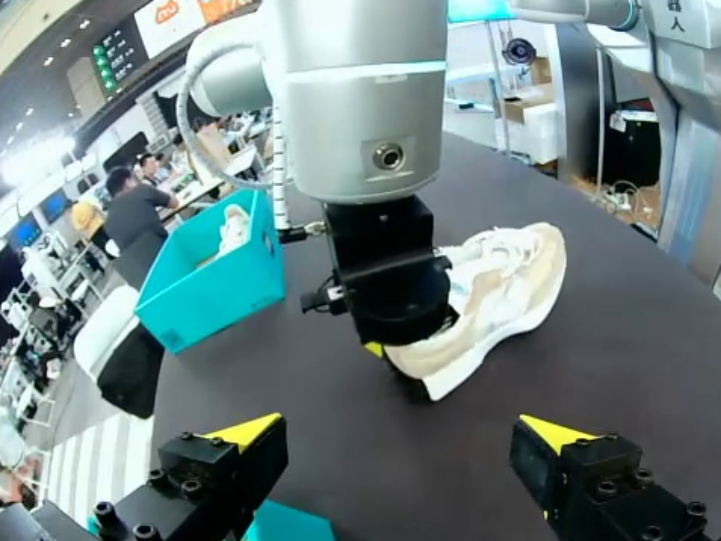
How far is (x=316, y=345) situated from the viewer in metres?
0.484

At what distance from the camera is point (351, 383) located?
40.8 centimetres

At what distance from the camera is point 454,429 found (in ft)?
1.020

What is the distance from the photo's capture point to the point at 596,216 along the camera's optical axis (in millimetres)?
487

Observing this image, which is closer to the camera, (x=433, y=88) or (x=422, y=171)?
(x=433, y=88)

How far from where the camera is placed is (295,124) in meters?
0.151

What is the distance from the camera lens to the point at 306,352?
1.572ft

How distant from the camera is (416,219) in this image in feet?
0.676

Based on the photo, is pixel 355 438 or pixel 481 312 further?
pixel 355 438

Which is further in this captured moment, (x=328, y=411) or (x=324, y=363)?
(x=324, y=363)

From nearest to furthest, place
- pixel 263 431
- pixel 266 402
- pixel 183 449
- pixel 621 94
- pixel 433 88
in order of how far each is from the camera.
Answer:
1. pixel 183 449
2. pixel 263 431
3. pixel 433 88
4. pixel 266 402
5. pixel 621 94

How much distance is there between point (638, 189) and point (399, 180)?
8.103 ft

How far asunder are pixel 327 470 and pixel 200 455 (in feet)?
1.047

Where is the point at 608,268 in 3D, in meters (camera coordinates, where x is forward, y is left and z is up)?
(0.392, -0.385, 0.013)

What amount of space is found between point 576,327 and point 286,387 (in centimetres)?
41.6

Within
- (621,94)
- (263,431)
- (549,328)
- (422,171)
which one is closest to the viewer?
(263,431)

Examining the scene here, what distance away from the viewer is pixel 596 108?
1.477 metres

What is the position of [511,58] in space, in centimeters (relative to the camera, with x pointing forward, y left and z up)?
(234.6, -135.9, 211.7)

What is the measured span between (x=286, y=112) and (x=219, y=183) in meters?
2.068

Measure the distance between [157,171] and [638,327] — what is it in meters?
3.993

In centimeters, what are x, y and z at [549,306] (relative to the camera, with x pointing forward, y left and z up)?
(33.6, -22.7, -4.0)

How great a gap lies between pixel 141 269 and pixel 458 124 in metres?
3.664

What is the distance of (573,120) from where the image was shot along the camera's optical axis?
1589 mm
